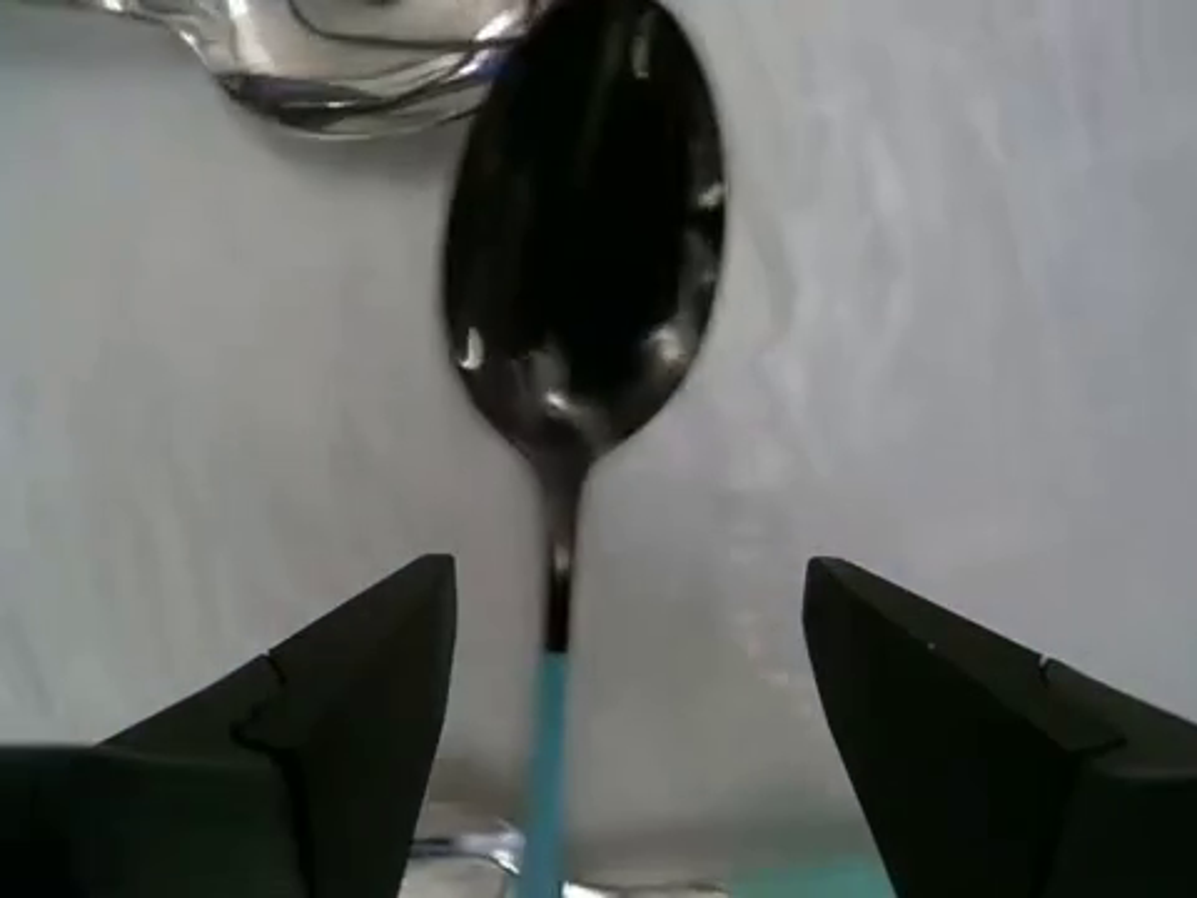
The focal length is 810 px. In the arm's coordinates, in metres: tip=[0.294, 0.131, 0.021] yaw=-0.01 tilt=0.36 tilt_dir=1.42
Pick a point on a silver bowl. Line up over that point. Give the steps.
Silver bowl: at (350, 51)
Spot straight below the gripper: (610, 558)
Gap right in the image ≈ -0.042 m
Gap up in the image ≈ 0.081 m
Image right, in the arm's axes = (cos(yaw), sin(yaw)) = (cos(-0.01), sin(-0.01)) = (1.000, -0.010)
Image up, in the arm's axes = (-sin(yaw), cos(yaw)) = (0.010, 1.000)
Move = gap right × image right + gap up × image up = -0.042 × (1.000, -0.010) + 0.081 × (0.010, 1.000) = (-0.041, 0.081) m
Goal = tip + move = (0.294, 0.131) + (-0.041, 0.081) = (0.253, 0.212) m
Distance to move = √((-0.041)² + 0.081²) = 0.091 m
Lined up already (within 0.02 m)? 0.091 ≥ 0.02, so no
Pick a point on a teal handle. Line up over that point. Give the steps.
Teal handle: at (547, 774)
Spot straight below the gripper: (610, 558)
Gap right in the image ≈ -0.011 m
Gap up in the image ≈ -0.038 m
Image right, in the arm's axes = (cos(yaw), sin(yaw)) = (cos(-0.01), sin(-0.01)) = (1.000, -0.010)
Image up, in the arm's axes = (-sin(yaw), cos(yaw)) = (0.010, 1.000)
Move = gap right × image right + gap up × image up = -0.011 × (1.000, -0.010) + (-0.038) × (0.010, 1.000) = (-0.011, -0.038) m
Goal = tip + move = (0.294, 0.131) + (-0.011, -0.038) = (0.283, 0.093) m
Distance to move = √((-0.011)² + (-0.038)²) = 0.040 m
Lined up already (within 0.02 m)? 0.040 ≥ 0.02, so no
